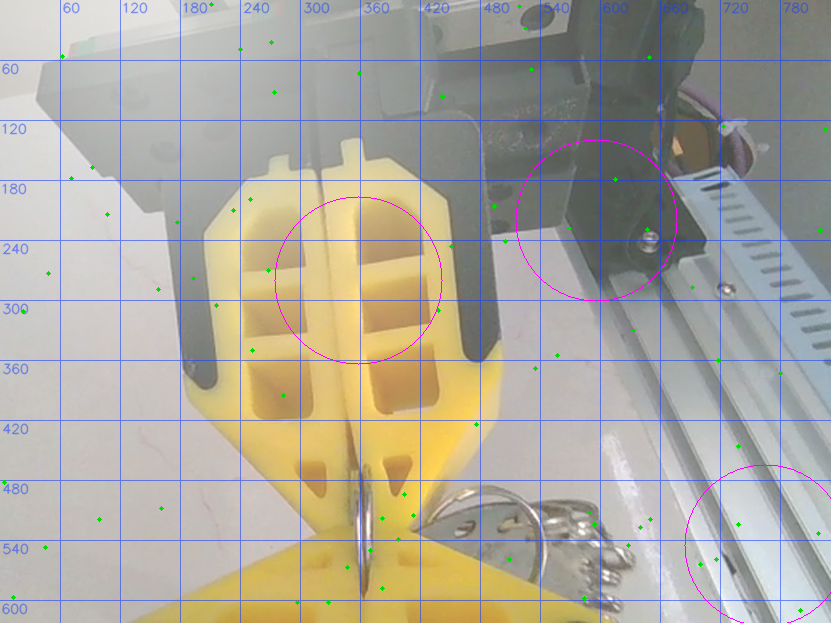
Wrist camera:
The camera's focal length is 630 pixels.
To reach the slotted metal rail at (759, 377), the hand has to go right.
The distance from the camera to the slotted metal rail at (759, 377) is 324 millimeters.
